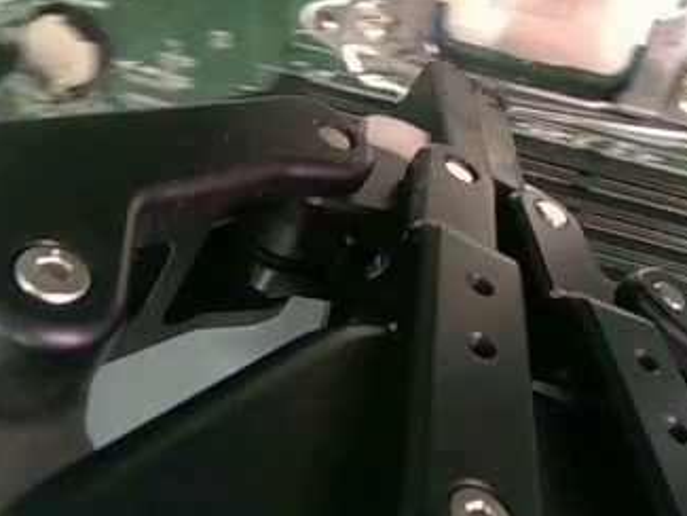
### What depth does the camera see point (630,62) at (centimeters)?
around 16 cm

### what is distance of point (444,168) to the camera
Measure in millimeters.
around 117 mm

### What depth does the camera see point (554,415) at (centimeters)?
around 9 cm

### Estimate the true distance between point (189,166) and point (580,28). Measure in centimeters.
around 10 cm

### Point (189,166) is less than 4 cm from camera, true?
no

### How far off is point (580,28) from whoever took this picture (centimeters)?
around 16 cm

